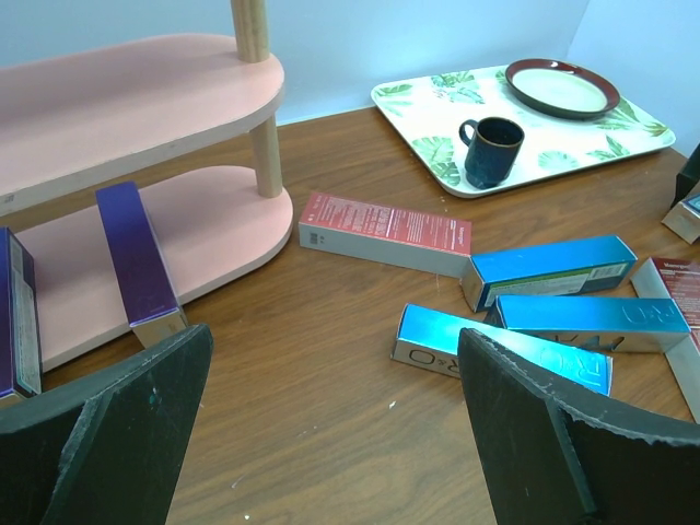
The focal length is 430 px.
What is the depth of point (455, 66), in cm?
79.5
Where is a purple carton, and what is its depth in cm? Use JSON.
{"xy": [151, 306], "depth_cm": 35.7}
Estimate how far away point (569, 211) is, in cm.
58.4
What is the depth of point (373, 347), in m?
0.432
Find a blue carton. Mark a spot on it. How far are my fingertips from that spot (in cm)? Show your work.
Where the fingertips would meet: at (333, 336), depth ≈ 14.8 cm
Blue carton: at (584, 265), depth ≈ 45.5 cm
Ahead = object depth − fingertip depth = 45.5 − 14.8 = 30.7 cm
Right of the fingertips ≈ 25.3 cm
Down from the fingertips ≈ -2.5 cm
Straight-line distance = √(ahead² + right² + down²) = √(30.7² + 25.3² + (-2.5)²) = 39.9 cm
